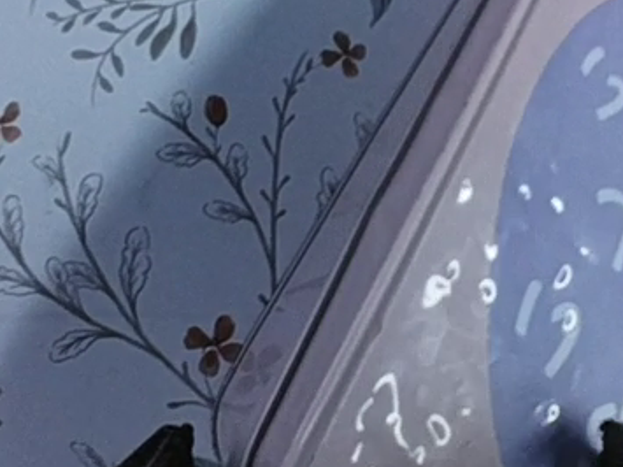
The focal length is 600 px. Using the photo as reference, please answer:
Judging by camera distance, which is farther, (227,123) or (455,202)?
(227,123)

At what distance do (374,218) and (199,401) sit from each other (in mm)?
74

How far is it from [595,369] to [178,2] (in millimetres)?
131

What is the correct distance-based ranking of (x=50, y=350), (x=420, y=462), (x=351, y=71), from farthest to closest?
(x=351, y=71) > (x=50, y=350) > (x=420, y=462)

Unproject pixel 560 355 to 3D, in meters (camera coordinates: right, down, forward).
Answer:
(0.041, 0.021, 0.092)

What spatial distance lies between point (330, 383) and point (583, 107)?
67mm

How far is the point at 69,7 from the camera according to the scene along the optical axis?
140mm

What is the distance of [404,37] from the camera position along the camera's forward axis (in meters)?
0.162

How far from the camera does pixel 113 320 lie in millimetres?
137

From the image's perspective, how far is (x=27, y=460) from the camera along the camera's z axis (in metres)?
0.128

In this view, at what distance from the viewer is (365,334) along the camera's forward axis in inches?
3.25

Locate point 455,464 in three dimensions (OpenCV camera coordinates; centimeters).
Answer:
(2.0, 3.5, 8.3)

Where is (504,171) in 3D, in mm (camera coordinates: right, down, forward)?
(31, -10, 93)

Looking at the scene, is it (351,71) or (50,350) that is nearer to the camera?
(50,350)

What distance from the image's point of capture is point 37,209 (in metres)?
0.135

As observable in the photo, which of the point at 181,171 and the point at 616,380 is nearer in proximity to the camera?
the point at 616,380

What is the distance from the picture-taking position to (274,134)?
15.0 cm

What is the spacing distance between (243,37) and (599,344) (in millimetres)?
113

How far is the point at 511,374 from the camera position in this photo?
89 millimetres

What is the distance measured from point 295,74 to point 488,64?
69 mm

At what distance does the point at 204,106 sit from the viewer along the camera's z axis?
0.481 feet

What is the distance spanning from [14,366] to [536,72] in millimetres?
130

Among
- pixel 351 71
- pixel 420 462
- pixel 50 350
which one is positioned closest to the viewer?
pixel 420 462
